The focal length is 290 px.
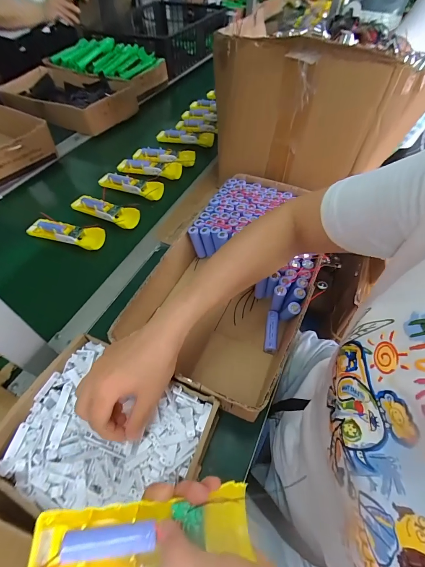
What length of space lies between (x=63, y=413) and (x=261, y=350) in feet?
0.90

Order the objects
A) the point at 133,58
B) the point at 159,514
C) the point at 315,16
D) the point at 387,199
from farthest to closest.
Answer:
the point at 315,16, the point at 133,58, the point at 387,199, the point at 159,514

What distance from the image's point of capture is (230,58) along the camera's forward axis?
47.5 centimetres

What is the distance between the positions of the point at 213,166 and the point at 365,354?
598mm

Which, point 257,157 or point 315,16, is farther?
point 315,16

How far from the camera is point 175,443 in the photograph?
0.31m

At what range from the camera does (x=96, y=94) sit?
2.806 feet

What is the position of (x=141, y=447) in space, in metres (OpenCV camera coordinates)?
(-0.082, 0.187, 0.326)

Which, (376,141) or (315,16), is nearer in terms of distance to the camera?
(376,141)

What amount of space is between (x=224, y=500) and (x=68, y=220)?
31.40 inches

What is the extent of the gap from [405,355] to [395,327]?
2.4 centimetres

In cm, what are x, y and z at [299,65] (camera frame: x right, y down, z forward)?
(13.4, -33.9, 44.3)

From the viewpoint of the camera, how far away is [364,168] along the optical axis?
53.4 centimetres

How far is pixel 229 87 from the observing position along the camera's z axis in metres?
0.52

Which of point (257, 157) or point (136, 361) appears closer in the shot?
point (136, 361)

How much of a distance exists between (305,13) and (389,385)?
1.59 metres

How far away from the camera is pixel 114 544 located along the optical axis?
0.675ft

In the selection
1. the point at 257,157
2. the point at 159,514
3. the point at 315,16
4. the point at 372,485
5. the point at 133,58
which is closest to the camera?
the point at 372,485

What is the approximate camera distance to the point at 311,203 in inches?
13.35

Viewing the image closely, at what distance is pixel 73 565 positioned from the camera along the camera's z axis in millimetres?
201

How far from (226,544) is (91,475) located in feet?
0.54

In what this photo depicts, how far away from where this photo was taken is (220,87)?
1.755 ft

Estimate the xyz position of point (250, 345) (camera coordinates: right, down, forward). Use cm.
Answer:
(5.8, 9.5, 44.1)
